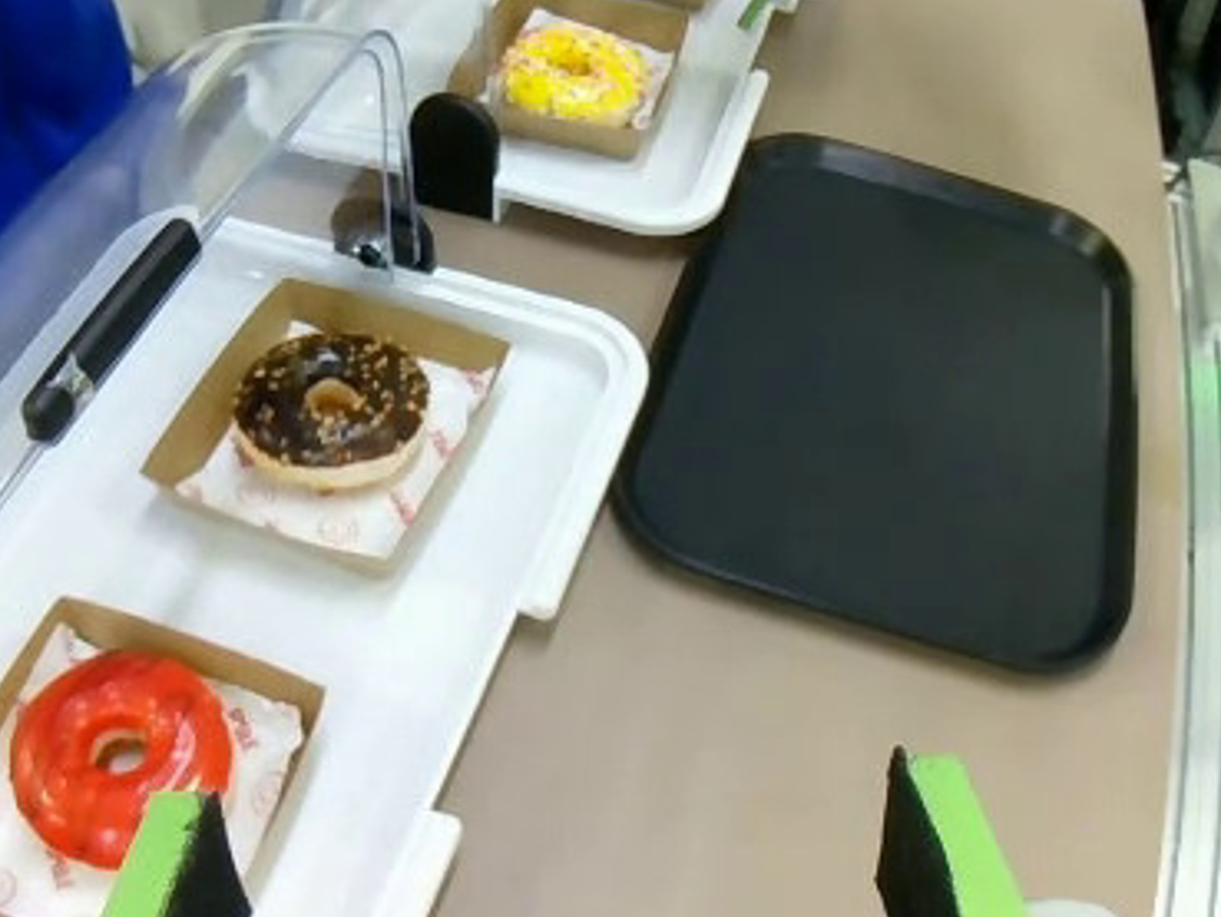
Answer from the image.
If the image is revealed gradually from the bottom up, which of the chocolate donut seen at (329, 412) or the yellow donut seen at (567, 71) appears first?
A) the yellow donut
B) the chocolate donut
B
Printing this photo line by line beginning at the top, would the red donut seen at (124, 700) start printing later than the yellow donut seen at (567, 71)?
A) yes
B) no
A
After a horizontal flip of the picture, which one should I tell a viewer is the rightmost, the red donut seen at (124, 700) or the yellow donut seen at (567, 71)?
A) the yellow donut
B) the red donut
B
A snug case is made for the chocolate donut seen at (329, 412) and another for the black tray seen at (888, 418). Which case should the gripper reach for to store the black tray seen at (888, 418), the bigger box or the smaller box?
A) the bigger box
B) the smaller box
A
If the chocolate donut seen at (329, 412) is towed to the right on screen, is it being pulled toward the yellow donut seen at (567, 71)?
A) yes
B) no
A
